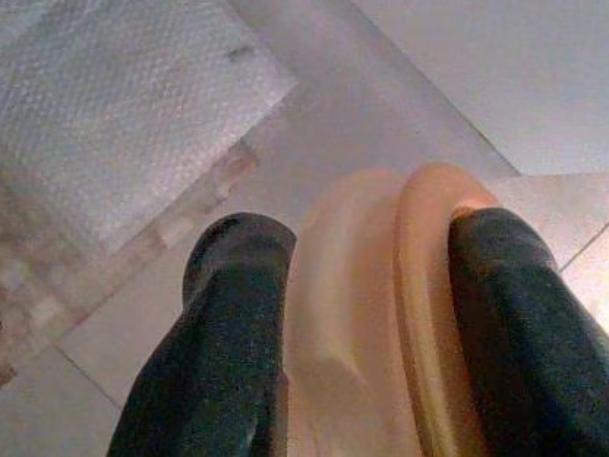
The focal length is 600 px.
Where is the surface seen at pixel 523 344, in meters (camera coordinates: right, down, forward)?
(0.022, 0.012, 0.059)

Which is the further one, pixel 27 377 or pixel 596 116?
pixel 27 377

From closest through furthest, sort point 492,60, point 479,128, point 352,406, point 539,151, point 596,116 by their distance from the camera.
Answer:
point 352,406, point 596,116, point 492,60, point 539,151, point 479,128

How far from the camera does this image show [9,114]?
602 millimetres

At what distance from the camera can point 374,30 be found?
0.60 m

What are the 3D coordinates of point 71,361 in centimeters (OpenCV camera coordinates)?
(-24.5, 13.9, 62.9)

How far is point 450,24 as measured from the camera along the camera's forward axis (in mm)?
443

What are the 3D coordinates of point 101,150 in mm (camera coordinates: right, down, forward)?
(-206, -80, 603)

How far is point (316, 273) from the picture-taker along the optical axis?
73 millimetres

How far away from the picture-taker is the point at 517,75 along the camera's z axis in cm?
41.8

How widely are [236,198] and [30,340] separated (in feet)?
0.86

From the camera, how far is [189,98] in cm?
59.9

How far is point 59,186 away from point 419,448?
609 millimetres

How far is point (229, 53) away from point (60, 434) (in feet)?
1.44

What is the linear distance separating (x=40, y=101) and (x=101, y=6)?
0.12 meters

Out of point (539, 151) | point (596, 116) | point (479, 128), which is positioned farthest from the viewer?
point (479, 128)

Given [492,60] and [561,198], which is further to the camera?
[561,198]

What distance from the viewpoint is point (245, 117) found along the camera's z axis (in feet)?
1.97

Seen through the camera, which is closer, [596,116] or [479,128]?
[596,116]

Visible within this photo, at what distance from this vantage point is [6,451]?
0.64 meters

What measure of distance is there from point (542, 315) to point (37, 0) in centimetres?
65.3

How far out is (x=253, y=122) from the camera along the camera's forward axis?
602 millimetres

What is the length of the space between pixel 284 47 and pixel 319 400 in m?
0.57
